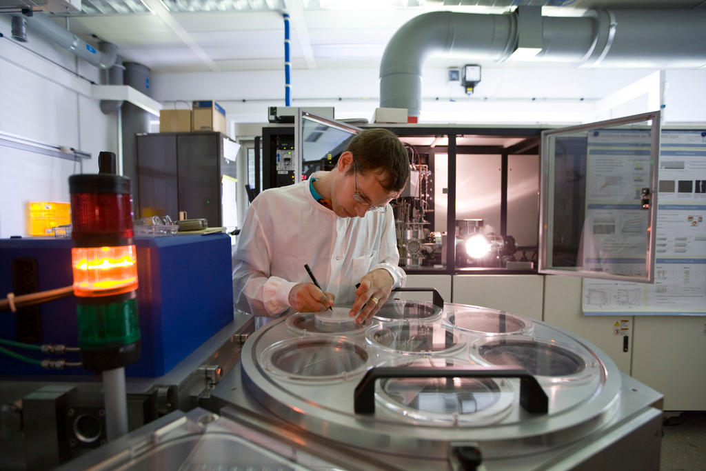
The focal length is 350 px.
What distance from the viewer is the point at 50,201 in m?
3.29

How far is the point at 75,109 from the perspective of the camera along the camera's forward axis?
357 centimetres

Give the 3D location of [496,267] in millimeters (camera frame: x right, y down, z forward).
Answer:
(1019, 231, 2471)

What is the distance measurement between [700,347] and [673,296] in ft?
1.20

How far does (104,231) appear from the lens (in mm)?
394

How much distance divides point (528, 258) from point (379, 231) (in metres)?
2.00

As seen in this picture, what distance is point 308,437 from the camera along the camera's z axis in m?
0.43

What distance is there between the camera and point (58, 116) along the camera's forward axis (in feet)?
11.1

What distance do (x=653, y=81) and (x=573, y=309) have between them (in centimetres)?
247

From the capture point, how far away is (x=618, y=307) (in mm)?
2363

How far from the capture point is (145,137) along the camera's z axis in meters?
3.85

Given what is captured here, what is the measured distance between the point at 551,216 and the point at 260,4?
2.94m

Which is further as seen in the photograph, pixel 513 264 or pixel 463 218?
pixel 463 218

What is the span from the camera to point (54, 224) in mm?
3361

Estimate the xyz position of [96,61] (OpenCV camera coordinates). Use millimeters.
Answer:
(-2586, -1761, 3504)

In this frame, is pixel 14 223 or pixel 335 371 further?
pixel 14 223

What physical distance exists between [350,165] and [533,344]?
0.68 m

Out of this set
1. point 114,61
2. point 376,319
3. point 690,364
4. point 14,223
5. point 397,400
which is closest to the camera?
point 397,400

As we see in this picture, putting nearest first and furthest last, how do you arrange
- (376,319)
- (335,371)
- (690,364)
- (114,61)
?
(335,371) → (376,319) → (690,364) → (114,61)

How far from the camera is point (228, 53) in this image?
3.96 metres

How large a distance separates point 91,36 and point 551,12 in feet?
15.2

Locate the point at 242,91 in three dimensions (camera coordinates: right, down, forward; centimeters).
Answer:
(-140, -183, 440)

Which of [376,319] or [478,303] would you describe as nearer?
[376,319]
